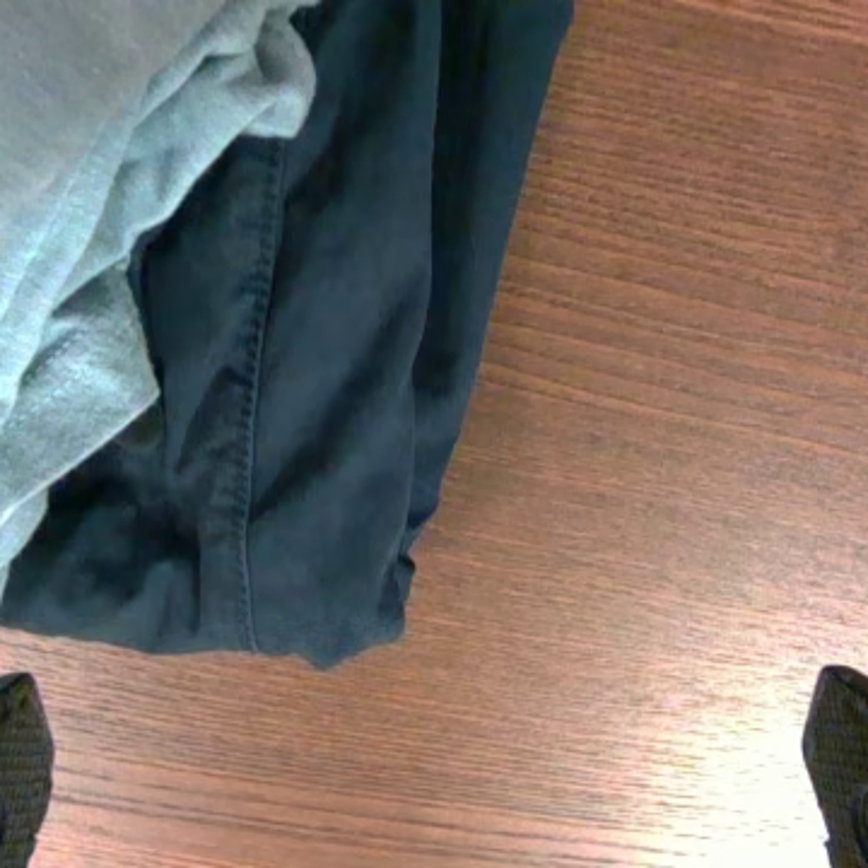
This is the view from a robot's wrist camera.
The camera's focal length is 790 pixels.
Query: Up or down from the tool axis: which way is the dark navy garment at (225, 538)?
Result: It's down in the gripper's frame.
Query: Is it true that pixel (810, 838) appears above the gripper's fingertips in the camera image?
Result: No.
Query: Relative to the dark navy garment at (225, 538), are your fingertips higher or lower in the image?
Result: The fingertips are lower in the image.
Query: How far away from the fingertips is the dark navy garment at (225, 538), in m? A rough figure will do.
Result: Distance is 0.10 meters.
